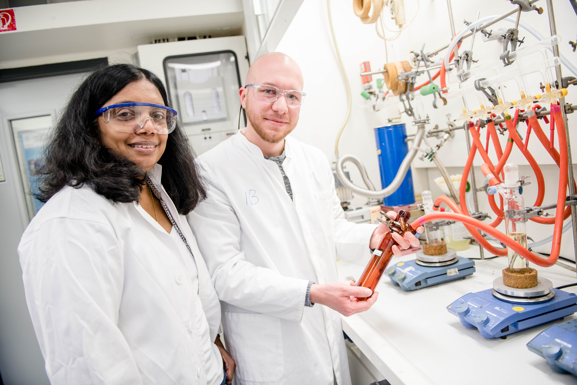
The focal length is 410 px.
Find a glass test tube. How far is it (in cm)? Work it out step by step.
Location: (515, 220)
Edges: (510, 164), (519, 273)
Size in pixels = √((519 - 510)² + (273 - 164)²) = 109 px
Physical size ≈ 22.3 cm
Depth = focal length · physical size / size in pixels = 410 · 22.3 / 109 = 83.9 cm
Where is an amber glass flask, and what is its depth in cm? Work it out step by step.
Location: (384, 251)
Edges: (359, 298), (406, 211)
Size in pixels = √((406 - 359)² + (298 - 211)²) = 99 px
Physical size ≈ 20.5 cm
Depth = focal length · physical size / size in pixels = 410 · 20.5 / 99 = 84.9 cm
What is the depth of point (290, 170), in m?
1.03
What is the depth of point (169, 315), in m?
0.70
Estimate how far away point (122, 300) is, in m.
0.67
